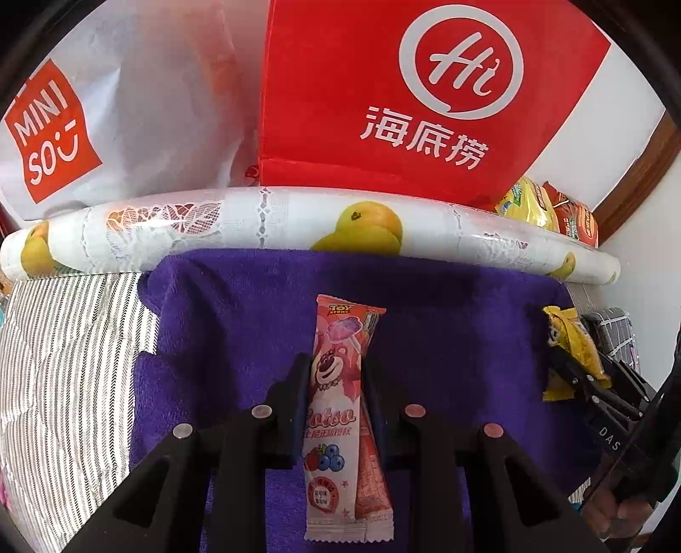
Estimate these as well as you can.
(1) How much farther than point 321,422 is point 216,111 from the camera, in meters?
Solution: approx. 0.038 meters
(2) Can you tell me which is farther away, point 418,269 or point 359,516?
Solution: point 418,269
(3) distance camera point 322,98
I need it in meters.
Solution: approx. 0.122 meters
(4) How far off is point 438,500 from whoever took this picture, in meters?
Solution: approx. 0.041 meters
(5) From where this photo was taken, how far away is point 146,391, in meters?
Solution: approx. 0.091 meters
